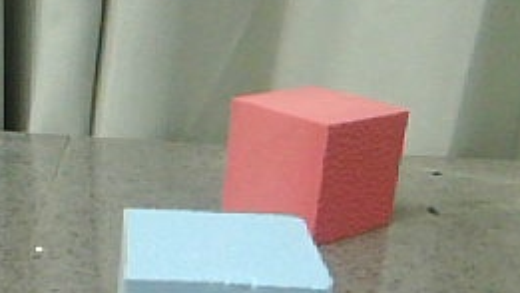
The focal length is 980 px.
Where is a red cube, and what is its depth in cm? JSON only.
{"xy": [311, 154], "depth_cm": 45.2}
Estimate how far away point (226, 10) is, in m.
0.619
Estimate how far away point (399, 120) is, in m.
0.472
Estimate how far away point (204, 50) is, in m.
0.625
